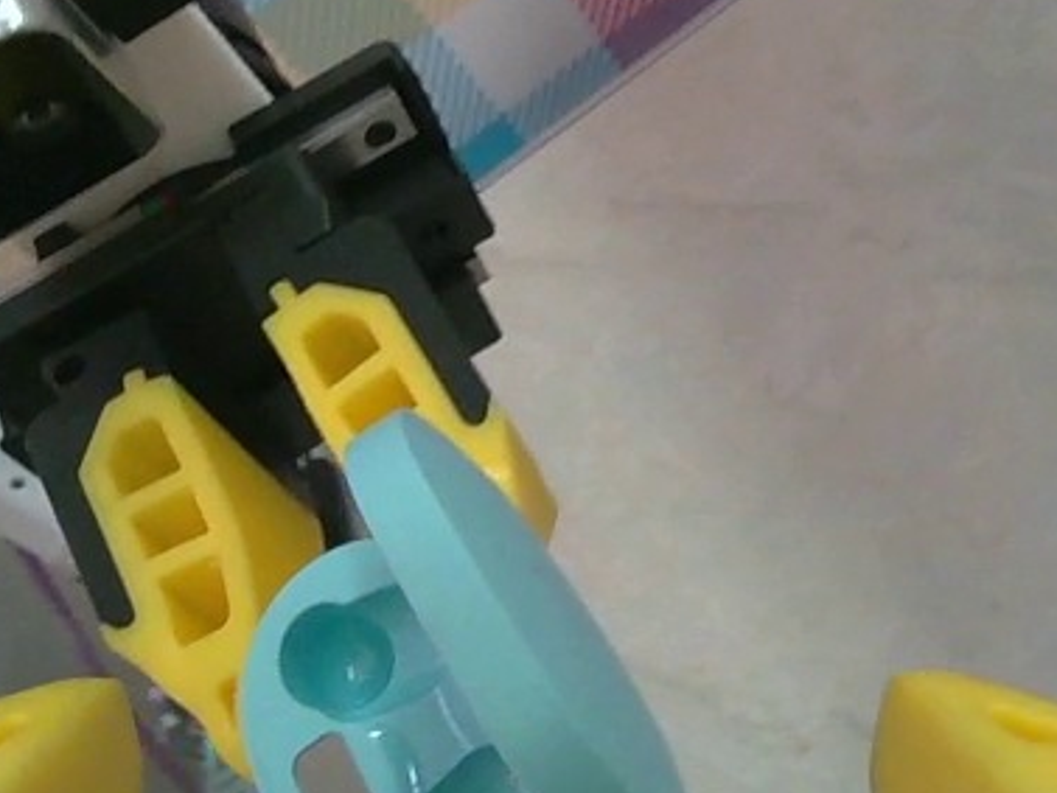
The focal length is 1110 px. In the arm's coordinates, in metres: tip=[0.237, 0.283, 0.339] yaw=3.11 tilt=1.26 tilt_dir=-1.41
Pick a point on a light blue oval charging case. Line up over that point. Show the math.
Light blue oval charging case: pixel (458, 752)
Where the gripper would land: (572, 781)
Offset right in the image ≈ -0.026 m
Offset up in the image ≈ 0.015 m
Image right, in the arm's axes = (cos(yaw), sin(yaw)) = (cos(3.11), sin(3.11)) = (-1.000, 0.032)
Image up, in the arm's axes = (-sin(yaw), cos(yaw)) = (-0.032, -1.000)
Move = offset right * image right + offset up * image up = -0.026 * (-1.000, 0.032) + 0.015 * (-0.032, -1.000) = (0.026, -0.016) m
New position = tip + move = (0.237, 0.283) + (0.026, -0.016) = (0.263, 0.267) m
Length of the move = sqrt(0.026^2 + (-0.016)^2) = 0.031 m
Already lined up (within 0.02 m)? 0.031 >= 0.02, so no
